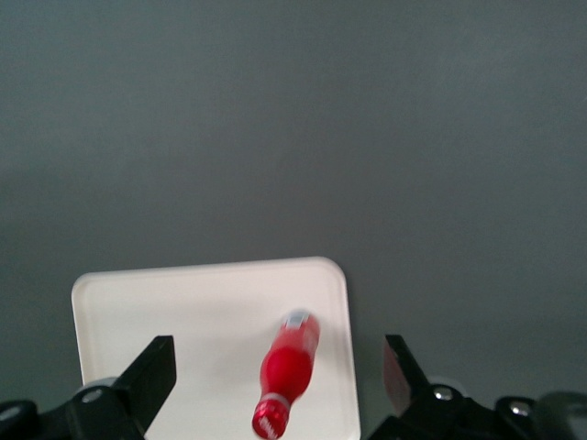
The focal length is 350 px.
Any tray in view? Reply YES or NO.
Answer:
YES.
